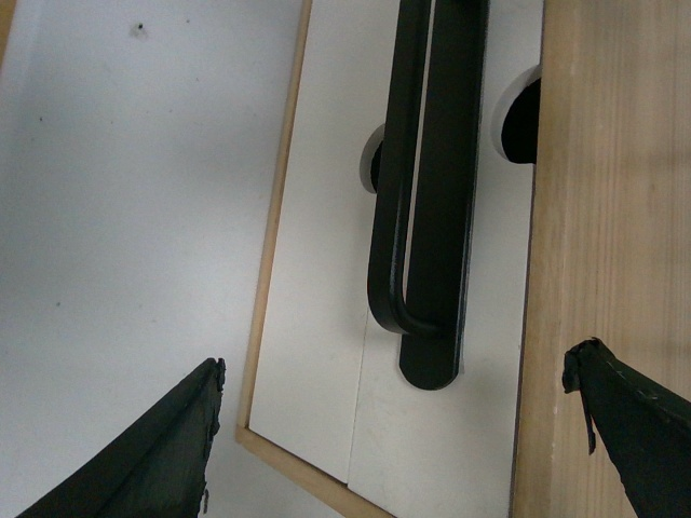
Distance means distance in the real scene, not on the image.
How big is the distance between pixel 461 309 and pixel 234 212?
20.0 centimetres

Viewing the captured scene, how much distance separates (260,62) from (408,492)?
12.08 inches

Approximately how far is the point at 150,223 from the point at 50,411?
11.8cm

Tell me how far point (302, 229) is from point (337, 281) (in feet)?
0.199

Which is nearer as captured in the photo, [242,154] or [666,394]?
[666,394]

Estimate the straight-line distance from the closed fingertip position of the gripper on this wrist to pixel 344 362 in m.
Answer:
0.111

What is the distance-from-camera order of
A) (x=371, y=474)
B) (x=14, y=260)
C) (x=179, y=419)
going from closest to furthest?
(x=179, y=419), (x=371, y=474), (x=14, y=260)

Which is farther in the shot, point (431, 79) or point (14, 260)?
point (14, 260)

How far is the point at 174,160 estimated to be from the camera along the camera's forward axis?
11.07 inches

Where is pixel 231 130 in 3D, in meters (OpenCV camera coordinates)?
(-0.082, -0.097, 0.309)

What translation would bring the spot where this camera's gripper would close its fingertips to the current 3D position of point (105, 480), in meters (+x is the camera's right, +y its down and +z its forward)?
(-0.044, 0.010, -0.036)

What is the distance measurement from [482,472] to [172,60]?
0.296 meters

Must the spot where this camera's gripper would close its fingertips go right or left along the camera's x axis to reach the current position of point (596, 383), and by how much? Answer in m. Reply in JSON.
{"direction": "right", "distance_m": 0.047}

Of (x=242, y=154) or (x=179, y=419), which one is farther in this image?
(x=242, y=154)

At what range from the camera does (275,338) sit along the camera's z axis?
0.274 meters

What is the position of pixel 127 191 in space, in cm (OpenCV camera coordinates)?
(-13.4, -4.5, 26.2)

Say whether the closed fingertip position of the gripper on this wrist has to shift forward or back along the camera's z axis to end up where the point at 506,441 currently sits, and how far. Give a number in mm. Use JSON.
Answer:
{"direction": "forward", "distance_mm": 35}

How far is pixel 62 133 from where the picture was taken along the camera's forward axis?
0.790 feet

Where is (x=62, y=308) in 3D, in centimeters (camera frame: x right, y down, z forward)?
(-15.8, 2.4, 23.6)

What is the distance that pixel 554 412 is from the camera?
0.464 ft

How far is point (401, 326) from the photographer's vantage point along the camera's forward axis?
162mm

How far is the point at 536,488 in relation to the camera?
132 millimetres

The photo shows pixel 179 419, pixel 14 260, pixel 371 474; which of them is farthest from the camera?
pixel 14 260

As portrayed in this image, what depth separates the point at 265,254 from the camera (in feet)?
1.038

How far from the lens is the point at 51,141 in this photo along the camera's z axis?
237mm

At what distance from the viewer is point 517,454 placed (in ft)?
0.436

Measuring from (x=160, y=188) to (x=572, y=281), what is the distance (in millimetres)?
241
